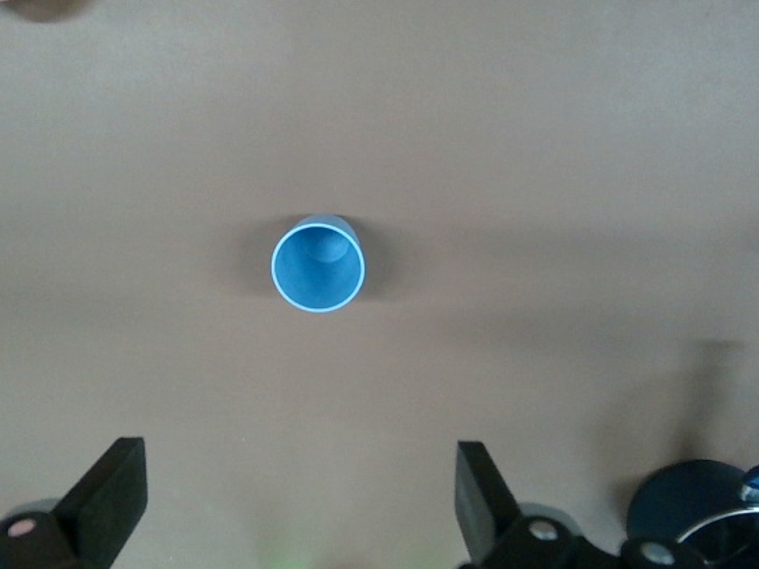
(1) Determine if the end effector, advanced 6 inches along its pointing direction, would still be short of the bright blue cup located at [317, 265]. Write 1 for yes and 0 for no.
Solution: 1
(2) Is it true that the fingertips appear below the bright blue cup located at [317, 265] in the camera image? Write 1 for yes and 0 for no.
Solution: 1
